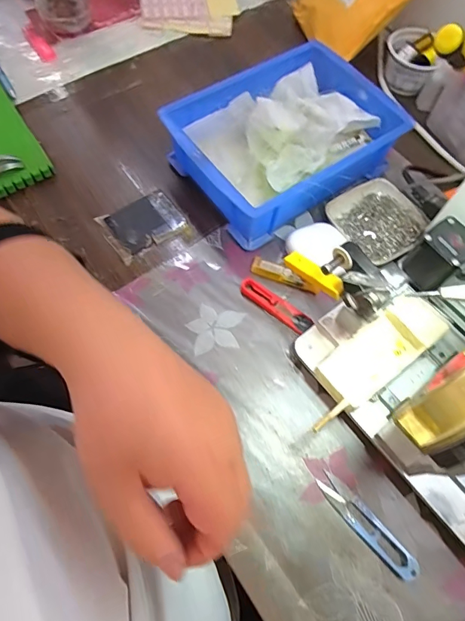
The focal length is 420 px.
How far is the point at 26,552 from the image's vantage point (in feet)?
0.781

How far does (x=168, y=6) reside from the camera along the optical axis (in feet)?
2.194

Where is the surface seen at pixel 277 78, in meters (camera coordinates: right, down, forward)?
(0.056, -0.293, 0.528)

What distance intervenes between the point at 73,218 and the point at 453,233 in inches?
15.85

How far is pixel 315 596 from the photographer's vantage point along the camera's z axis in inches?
13.39

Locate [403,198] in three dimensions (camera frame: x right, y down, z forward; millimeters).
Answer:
(204, -133, 498)

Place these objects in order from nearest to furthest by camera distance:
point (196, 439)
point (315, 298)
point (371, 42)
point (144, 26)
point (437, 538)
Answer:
1. point (196, 439)
2. point (437, 538)
3. point (315, 298)
4. point (371, 42)
5. point (144, 26)

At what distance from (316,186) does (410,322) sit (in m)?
0.171

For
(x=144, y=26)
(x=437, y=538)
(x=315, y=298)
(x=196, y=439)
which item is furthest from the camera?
(x=144, y=26)

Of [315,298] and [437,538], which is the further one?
[315,298]

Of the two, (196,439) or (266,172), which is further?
(266,172)

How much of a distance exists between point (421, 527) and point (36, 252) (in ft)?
1.244

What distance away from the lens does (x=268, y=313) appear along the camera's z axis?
445mm

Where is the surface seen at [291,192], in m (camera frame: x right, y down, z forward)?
(0.061, -0.120, 0.426)

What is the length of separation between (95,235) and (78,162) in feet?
0.366

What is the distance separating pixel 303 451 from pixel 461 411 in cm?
17.9

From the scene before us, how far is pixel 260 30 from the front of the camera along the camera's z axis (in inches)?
26.39

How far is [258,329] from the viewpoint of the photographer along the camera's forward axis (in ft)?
1.441

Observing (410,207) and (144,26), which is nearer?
(410,207)

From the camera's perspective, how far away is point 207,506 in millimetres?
195

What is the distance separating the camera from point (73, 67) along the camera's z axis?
60.3 centimetres

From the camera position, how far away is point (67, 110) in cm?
56.8

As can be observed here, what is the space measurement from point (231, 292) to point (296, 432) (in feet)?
0.529
